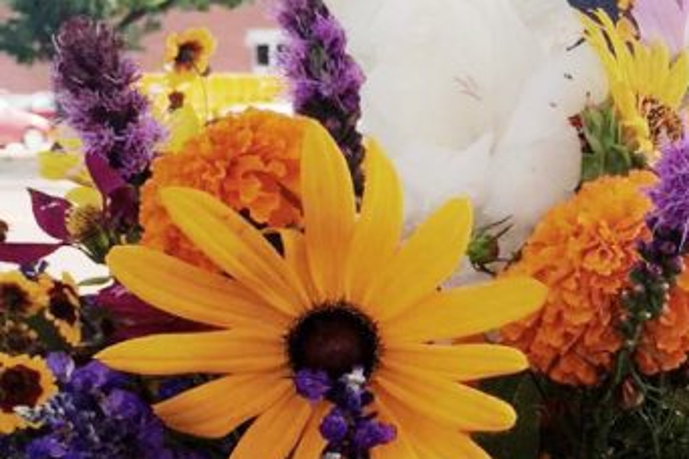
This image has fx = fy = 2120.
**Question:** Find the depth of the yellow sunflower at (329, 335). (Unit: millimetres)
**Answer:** The depth is 606 millimetres.

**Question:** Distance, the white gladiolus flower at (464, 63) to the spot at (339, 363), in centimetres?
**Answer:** 12.1 centimetres or so.

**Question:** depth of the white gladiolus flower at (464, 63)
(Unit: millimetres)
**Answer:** The depth is 665 millimetres.

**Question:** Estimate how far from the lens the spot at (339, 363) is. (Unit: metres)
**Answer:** Estimated at 0.604 metres.

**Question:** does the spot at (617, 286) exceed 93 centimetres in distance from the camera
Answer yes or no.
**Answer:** no

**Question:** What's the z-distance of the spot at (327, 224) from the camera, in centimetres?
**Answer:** I'd estimate 59.8 centimetres.

